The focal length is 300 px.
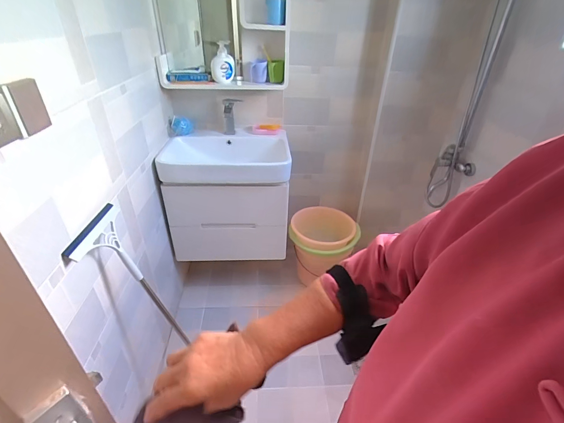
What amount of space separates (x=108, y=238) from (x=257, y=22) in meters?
1.180

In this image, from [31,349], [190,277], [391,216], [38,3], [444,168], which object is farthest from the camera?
[391,216]

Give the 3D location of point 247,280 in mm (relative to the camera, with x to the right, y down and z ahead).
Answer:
(-212, 427, 1857)

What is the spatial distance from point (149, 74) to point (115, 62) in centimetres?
32.7

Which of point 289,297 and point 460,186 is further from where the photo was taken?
point 289,297

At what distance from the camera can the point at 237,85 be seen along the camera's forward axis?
5.124 ft

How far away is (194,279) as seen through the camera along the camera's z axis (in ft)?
6.024

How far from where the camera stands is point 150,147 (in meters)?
1.391

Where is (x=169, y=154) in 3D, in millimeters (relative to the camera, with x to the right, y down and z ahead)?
(-622, -313, 1666)

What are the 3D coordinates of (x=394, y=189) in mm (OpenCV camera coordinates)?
(700, -137, 1866)

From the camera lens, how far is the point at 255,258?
1.736m

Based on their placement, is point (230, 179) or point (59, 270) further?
point (230, 179)

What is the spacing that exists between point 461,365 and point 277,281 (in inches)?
67.32

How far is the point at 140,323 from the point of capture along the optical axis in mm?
1468

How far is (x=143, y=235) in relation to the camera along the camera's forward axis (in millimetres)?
1270

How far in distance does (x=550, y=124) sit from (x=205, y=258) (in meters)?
1.727

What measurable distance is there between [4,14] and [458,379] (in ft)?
3.495

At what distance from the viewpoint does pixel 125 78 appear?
111.8cm

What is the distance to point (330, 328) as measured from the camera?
367mm

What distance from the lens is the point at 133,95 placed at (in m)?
1.199

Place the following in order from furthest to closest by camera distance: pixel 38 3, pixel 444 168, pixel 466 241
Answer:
pixel 444 168, pixel 38 3, pixel 466 241

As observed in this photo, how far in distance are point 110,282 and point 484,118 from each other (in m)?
1.741

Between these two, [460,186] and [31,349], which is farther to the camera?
[460,186]
